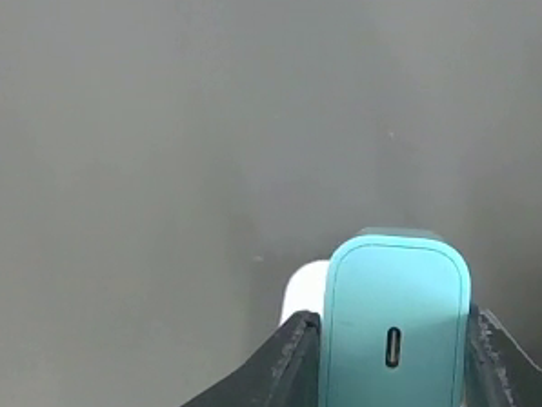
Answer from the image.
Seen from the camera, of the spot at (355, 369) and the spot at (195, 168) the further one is the spot at (195, 168).
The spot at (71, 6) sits 32 centimetres from the camera.
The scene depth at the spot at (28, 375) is 30 centimetres.
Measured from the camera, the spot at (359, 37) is 31 centimetres away.
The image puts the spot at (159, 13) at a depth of 31 centimetres.
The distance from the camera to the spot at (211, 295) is 30 centimetres.
